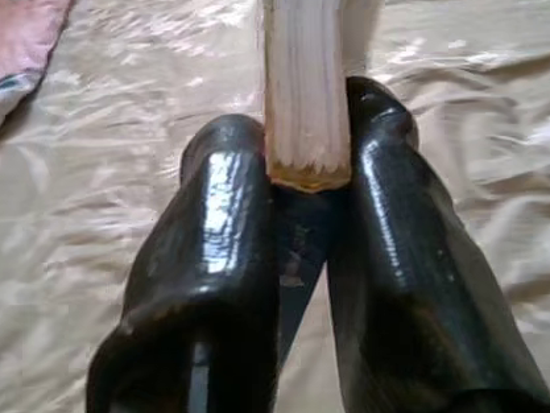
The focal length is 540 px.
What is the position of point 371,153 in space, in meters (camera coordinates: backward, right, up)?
(-0.071, 0.013, 0.007)

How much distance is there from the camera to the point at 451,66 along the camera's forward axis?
67.4 centimetres

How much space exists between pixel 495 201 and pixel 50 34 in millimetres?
712

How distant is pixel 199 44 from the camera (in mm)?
803

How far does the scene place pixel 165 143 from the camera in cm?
66.1

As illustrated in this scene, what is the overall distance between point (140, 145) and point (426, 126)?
1.157 ft

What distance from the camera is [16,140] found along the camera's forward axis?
0.70 meters

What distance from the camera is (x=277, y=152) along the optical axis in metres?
0.07

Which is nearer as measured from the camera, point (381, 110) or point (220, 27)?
point (381, 110)

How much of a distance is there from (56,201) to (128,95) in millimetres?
201

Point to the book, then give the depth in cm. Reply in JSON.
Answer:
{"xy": [322, 27], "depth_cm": 6.9}

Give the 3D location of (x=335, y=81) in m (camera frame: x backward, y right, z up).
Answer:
(-0.070, 0.008, 0.017)

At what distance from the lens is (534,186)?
20.78 inches

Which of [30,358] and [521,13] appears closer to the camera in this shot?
[30,358]

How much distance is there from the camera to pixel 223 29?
82.0 centimetres

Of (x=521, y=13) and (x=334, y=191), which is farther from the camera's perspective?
(x=521, y=13)

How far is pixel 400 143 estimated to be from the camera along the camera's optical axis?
7.3 cm

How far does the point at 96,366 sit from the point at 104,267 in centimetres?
49.3
